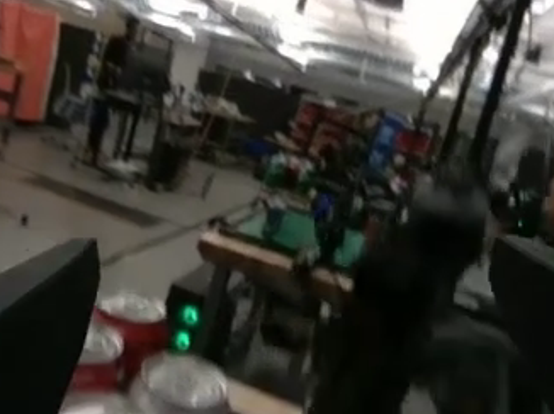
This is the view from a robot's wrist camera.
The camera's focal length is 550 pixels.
Hand placement for shoving the red-and-silver can @ (180, 386) away from the gripper: left or right side of it, from the camera's view?
[A] right
[B] left

A

To bring the red-and-silver can @ (180, 386) to the middle of the view, should the viewport pan right or left?
[A] left
[B] right

A

